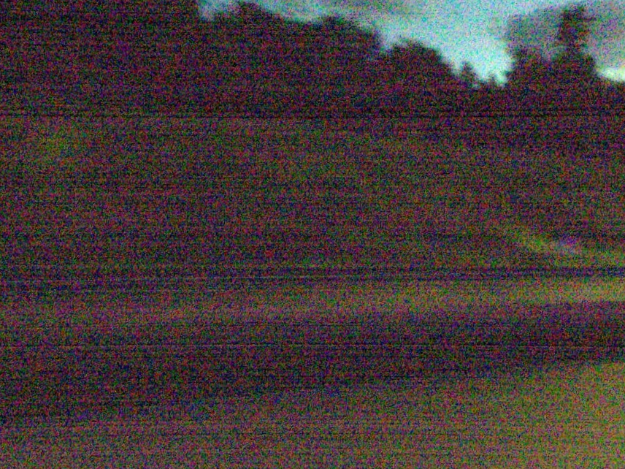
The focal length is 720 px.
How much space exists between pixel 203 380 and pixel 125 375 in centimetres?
41

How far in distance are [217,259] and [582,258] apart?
53.5ft

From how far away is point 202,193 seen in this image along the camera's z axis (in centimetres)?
2900

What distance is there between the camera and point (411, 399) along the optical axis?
10.2 feet

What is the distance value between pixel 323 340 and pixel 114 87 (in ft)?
205

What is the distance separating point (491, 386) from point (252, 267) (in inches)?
750

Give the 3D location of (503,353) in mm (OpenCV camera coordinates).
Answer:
(1296, 778, 4891)

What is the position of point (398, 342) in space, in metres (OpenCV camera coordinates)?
(0.59, 0.71, 4.96)

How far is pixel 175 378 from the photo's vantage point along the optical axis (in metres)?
3.90

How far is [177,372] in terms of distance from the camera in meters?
4.05

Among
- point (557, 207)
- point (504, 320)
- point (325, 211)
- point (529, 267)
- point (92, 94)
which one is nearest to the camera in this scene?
point (504, 320)

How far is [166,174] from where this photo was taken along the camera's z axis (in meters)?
29.2

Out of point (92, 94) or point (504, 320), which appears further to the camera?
point (92, 94)

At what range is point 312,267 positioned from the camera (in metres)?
23.6

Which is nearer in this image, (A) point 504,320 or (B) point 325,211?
(A) point 504,320

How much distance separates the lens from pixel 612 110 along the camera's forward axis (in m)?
78.3

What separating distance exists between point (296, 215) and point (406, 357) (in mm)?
24789

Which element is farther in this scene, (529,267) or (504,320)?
(529,267)

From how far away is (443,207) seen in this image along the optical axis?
34998 mm

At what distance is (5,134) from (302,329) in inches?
1046

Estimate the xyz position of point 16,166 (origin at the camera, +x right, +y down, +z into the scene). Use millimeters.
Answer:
(-10812, -2365, 26198)

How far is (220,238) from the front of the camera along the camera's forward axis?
26.4m

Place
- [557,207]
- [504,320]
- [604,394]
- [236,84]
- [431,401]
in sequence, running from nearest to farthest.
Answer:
[431,401] < [604,394] < [504,320] < [557,207] < [236,84]
